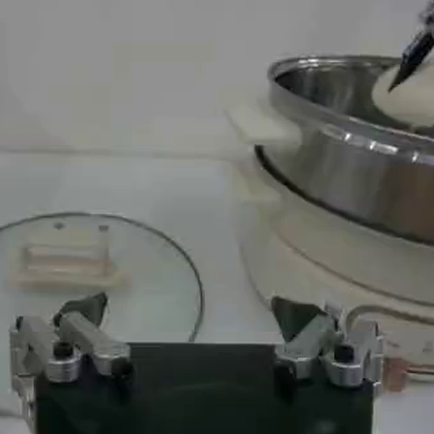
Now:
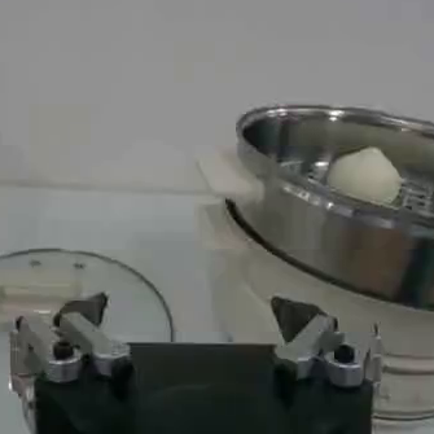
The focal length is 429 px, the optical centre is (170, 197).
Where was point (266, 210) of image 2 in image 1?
[302, 156]
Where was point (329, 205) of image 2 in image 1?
[372, 145]
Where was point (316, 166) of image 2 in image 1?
hidden
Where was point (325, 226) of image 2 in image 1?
[366, 166]
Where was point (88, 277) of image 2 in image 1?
[113, 239]
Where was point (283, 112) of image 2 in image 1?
[314, 62]
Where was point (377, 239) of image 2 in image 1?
[425, 178]
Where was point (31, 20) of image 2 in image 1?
out of view
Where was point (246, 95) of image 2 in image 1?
[270, 52]
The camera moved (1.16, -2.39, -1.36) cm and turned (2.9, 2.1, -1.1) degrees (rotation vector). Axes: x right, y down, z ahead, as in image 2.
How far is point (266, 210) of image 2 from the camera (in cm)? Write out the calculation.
Match in image 1: (302, 156)
Lens distortion: small
Without the rotation = (302, 156) rotated by (-2.9, -2.1, 1.1) degrees = (285, 180)
Parallax in y = 180 - 210 = -30 px
Pixels from centre = 180 - 197 = -17 px
Depth = (focal length * move down - pixels from centre * move ahead) / parallax = (429 * (-2.39) - (-17) * (-1.36)) / (-30) = (-1025.31 - 23.12) / (-30) = -1048.43 / (-30) = 34.9 cm
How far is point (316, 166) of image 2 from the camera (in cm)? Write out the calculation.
Match in image 1: hidden, so can't triangulate
Estimated depth: about 51.9 cm
